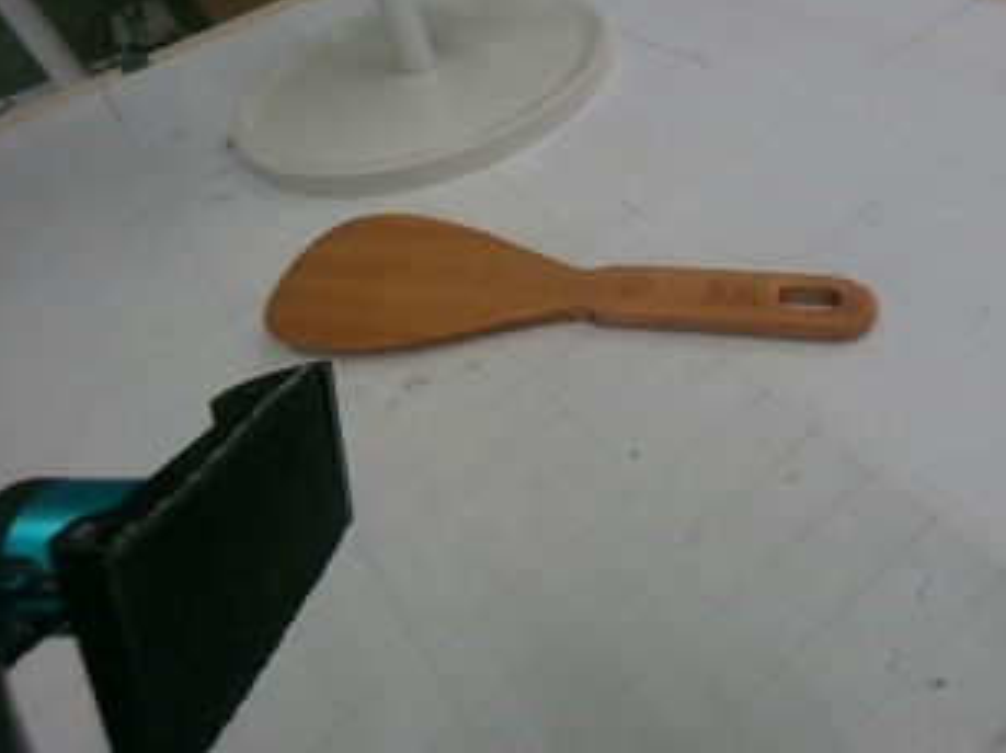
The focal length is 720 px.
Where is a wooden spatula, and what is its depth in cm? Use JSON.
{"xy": [406, 281], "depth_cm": 27.1}
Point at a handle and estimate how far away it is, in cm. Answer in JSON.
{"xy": [728, 300], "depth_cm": 23.3}
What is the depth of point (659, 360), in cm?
23.2
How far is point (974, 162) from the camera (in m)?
0.273
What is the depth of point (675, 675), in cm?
16.6
